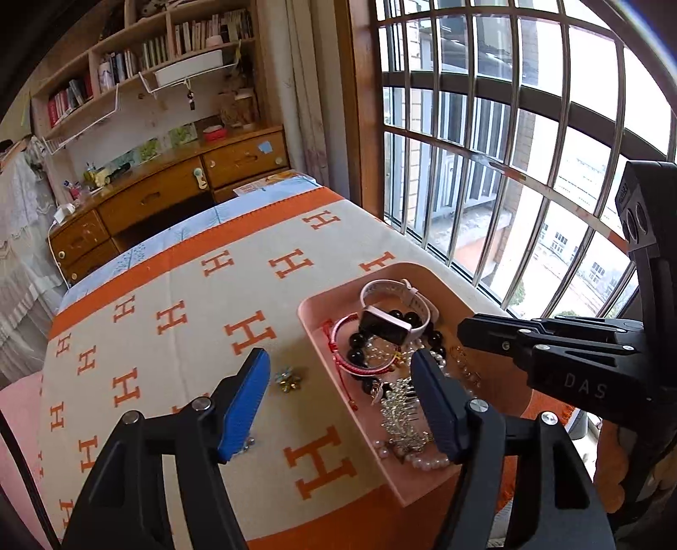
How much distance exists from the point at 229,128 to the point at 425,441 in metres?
1.38

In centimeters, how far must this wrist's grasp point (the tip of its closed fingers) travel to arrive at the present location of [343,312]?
12.3

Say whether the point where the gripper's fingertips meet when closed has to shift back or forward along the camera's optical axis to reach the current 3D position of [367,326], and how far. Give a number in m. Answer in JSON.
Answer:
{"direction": "forward", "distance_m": 0.085}

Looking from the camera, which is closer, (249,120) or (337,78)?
(337,78)

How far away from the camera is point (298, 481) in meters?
0.15

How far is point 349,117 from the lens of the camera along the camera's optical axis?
0.75 meters

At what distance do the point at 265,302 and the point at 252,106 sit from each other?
3.565 ft

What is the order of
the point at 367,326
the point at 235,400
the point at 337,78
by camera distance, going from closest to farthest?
the point at 235,400, the point at 367,326, the point at 337,78

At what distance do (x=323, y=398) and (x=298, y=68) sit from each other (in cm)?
104.9

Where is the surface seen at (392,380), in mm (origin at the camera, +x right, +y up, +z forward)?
(46, -77, 204)

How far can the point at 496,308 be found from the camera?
249mm

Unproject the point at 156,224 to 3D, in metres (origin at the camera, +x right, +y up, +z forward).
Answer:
(-0.760, 0.264, 0.880)

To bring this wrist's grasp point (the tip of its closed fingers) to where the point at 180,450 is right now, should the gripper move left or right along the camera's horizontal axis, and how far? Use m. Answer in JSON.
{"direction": "left", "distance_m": 0.043}

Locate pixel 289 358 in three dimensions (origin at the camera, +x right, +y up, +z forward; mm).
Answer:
(-45, -67, 233)

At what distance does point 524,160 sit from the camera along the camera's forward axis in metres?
0.39

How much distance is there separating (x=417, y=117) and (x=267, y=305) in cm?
69.8

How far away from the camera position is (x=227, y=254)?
36.3 centimetres

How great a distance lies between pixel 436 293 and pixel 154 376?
1.006ft

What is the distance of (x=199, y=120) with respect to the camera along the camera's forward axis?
1063 millimetres

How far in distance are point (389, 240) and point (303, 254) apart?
120 millimetres

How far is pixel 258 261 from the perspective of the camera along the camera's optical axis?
34.2cm

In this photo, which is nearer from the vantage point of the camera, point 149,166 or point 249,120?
point 149,166

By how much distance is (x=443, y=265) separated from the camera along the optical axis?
30.6 centimetres

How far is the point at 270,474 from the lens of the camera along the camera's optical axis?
0.16m

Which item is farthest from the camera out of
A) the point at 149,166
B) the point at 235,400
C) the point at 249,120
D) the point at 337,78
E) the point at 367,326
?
the point at 249,120

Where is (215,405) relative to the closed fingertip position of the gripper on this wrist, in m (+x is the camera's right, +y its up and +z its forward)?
(-0.041, -0.005, -0.057)

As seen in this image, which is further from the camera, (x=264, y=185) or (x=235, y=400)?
(x=264, y=185)
